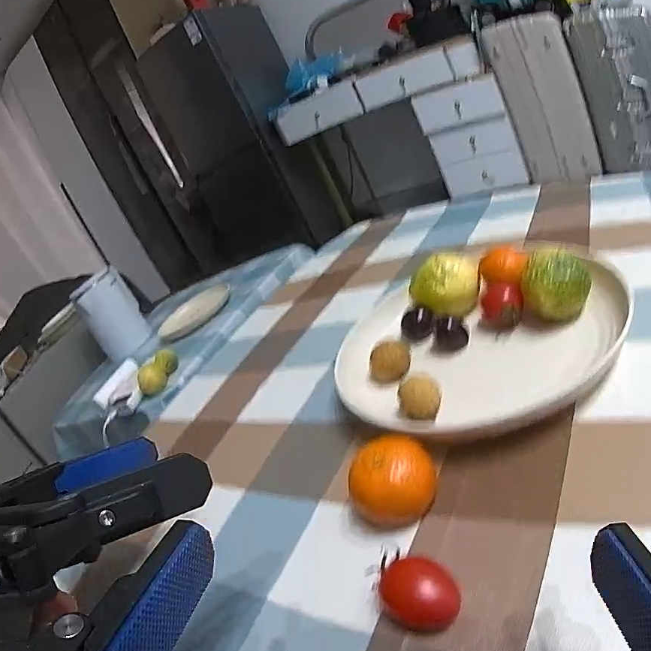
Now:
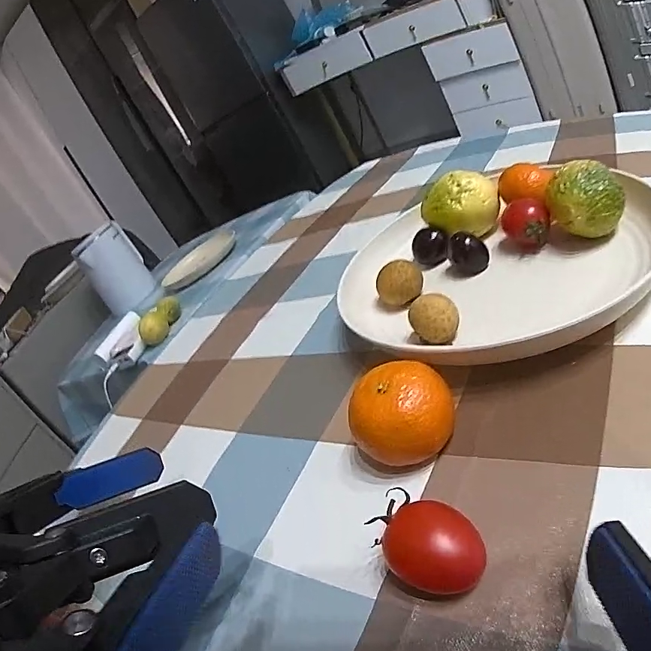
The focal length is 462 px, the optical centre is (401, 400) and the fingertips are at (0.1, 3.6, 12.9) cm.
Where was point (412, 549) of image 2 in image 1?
[401, 593]
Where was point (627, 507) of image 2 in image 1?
[577, 559]
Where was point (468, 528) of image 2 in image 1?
[447, 577]
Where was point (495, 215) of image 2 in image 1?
[475, 295]
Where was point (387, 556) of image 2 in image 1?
[382, 597]
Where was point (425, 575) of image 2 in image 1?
[412, 613]
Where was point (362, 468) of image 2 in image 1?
[359, 527]
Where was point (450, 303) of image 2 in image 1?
[433, 384]
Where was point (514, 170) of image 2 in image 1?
[493, 255]
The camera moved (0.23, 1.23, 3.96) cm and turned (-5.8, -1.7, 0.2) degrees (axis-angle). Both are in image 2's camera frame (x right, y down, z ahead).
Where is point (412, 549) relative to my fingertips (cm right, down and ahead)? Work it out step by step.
Match in image 1: (401, 593)
Lens distortion: small
With the camera's turn undone = (401, 593) rotated by (5.8, 1.7, -0.2) degrees = (415, 540)
Parallax in y = 540 - 549 = -9 px, too small to triangulate
Depth by eye ≈ 13.8 cm
Right of the camera ≈ 0.3 cm
Down from the camera ≈ 4.6 cm
From the fingertips = (right, down, depth) - fingertips = (0.3, 4.6, 13.8) - (0.1, 3.6, 12.9) = (0.2, 1.0, 0.9) cm
Would closing now pinch that exact spot? maybe
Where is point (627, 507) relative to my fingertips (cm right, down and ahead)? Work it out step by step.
Match in image 1: (577, 559)
Lens distortion: too large to triangulate
Depth by eye ≈ 14.5 cm
Right of the camera ≈ 7.9 cm
Down from the camera ≈ 3.7 cm
From the fingertips = (right, down, depth) - fingertips = (7.9, 3.7, 14.5) - (0.1, 3.6, 12.9) = (7.8, 0.1, 1.6) cm
Would closing now pinch that exact spot? no
